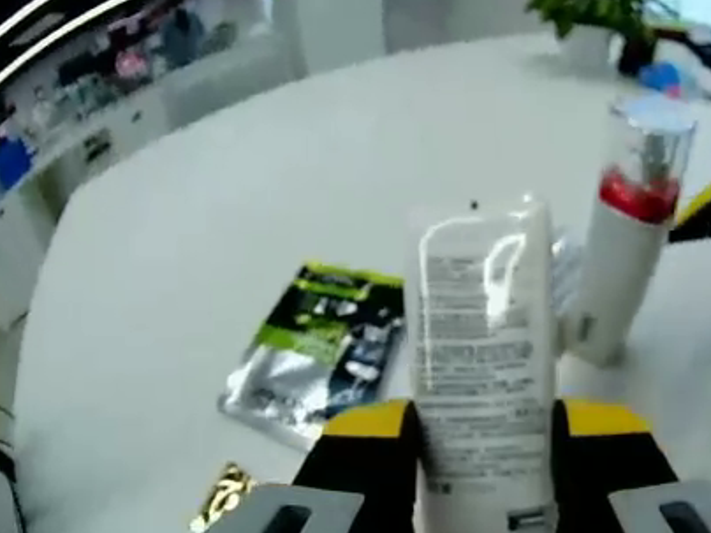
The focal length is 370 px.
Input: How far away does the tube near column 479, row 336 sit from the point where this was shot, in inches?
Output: 3.9 inches
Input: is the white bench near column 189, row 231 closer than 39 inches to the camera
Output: yes
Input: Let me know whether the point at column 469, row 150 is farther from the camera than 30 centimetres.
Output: yes
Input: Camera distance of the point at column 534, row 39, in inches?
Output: 45.0 inches
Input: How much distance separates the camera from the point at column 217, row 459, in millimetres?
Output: 223 millimetres
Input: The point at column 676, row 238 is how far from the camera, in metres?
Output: 0.146 metres
